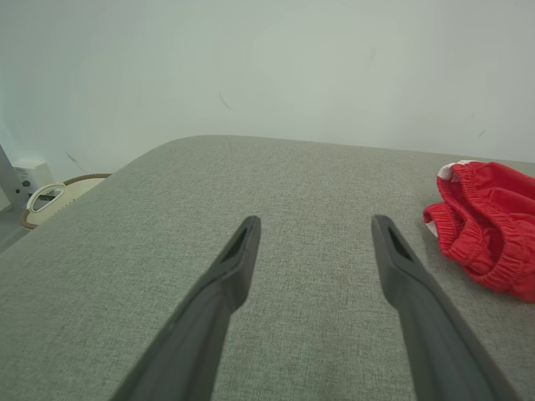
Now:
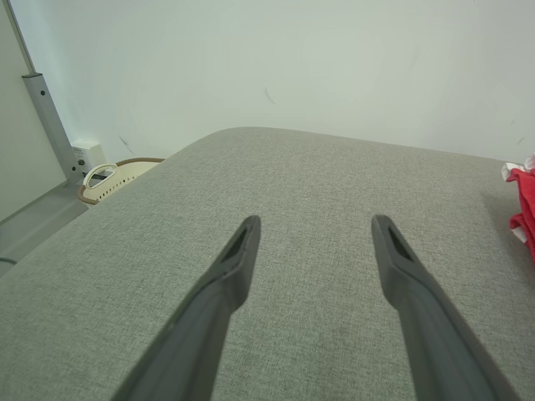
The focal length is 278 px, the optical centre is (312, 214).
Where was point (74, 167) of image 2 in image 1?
[18, 190]
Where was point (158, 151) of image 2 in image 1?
[107, 167]
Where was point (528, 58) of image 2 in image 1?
[481, 51]
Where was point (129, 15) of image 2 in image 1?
[64, 22]
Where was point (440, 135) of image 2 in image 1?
[401, 132]
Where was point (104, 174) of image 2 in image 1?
[52, 194]
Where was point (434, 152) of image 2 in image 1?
[394, 152]
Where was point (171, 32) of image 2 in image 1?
[112, 39]
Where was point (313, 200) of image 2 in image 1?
[264, 215]
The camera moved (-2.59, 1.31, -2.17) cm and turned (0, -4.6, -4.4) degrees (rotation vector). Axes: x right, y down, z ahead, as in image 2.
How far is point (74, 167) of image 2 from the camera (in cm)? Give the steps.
Same point in image 1: (18, 190)
Lens distortion: too large to triangulate
Estimated depth ~ 76.3 cm
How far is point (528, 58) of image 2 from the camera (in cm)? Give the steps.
Same point in image 1: (481, 51)
Lens distortion: too large to triangulate
Estimated depth ~ 49.8 cm
